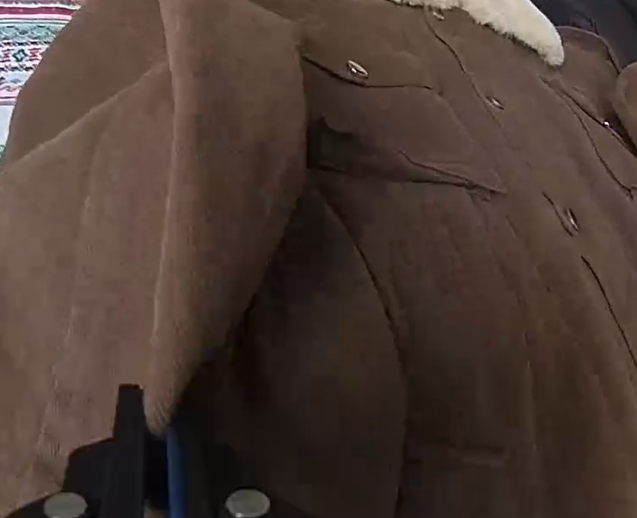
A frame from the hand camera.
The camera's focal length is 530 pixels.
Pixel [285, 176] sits 16 cm from the camera.
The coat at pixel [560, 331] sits 24 cm from the camera.
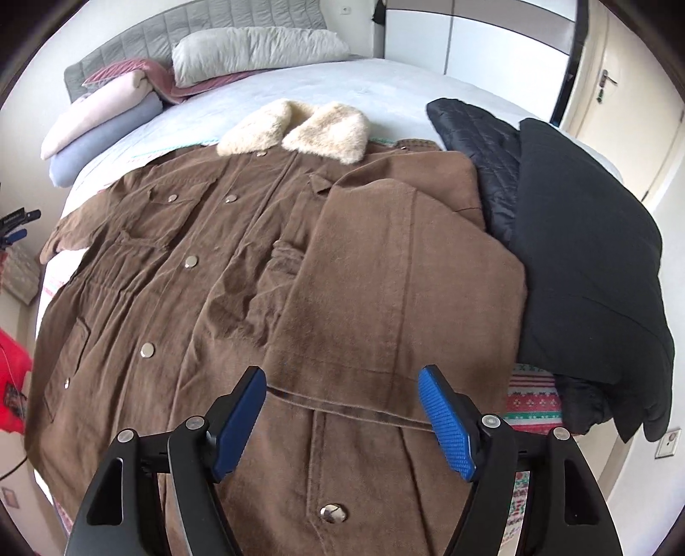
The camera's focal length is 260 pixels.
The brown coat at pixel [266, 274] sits 24 cm from the camera.
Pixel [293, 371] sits 16 cm from the camera.
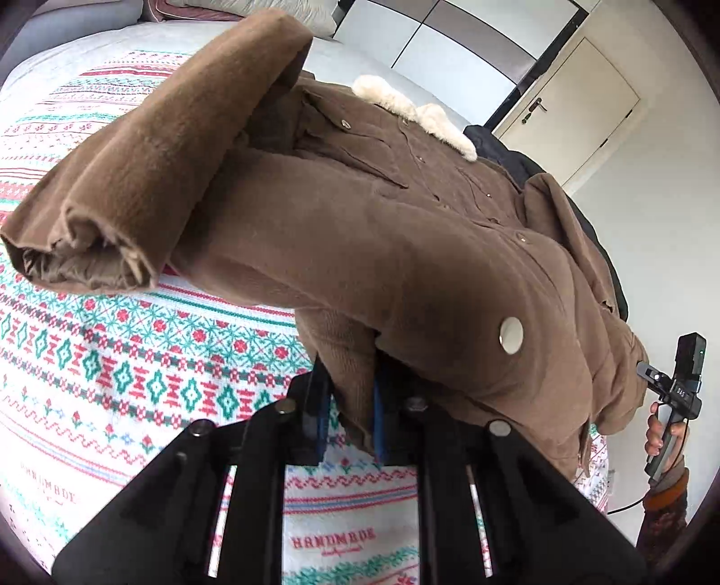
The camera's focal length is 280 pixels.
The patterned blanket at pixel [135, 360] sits 10 cm from the camera.
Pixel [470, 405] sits 10 cm from the camera.
